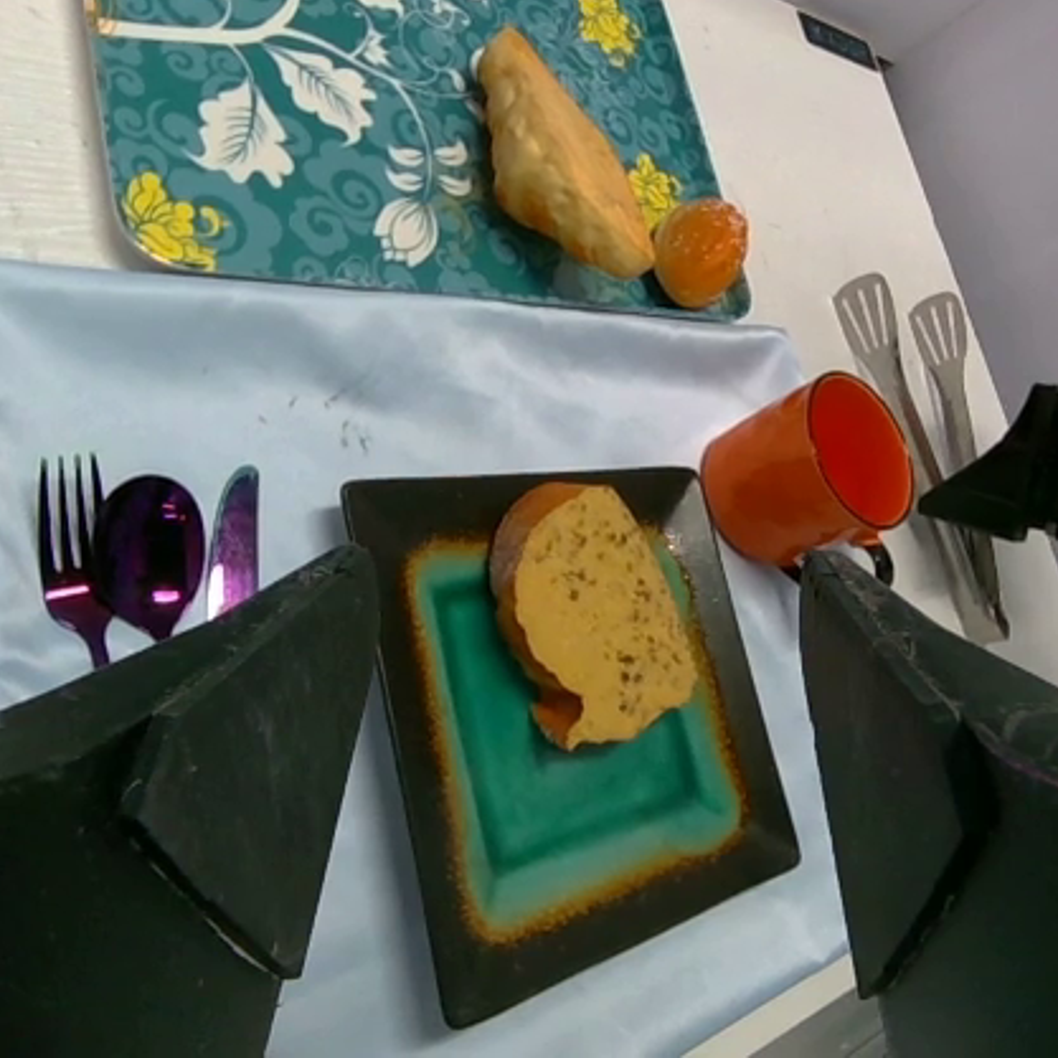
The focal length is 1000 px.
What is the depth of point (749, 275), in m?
0.670
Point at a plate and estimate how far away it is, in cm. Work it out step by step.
Position in the image: (556, 856)
Edge pixels: (531, 475), (623, 946)
Size in the image = sqrt((623 - 531)**2 + (946 - 475)**2) = 480 px
True size ~ 20.5 cm
Distance = focal length * true size / size in the image = 1000 * 20.5 / 480 = 42.7 cm
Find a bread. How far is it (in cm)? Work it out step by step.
Position in the image: (592, 625)
Edge pixels: (539, 489), (634, 735)
Size in the image = sqrt((634 - 539)**2 + (735 - 489)**2) = 264 px
True size ~ 11.6 cm
Distance = focal length * true size / size in the image = 1000 * 11.6 / 264 = 43.9 cm
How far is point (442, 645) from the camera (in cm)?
41.4
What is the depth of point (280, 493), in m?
0.401
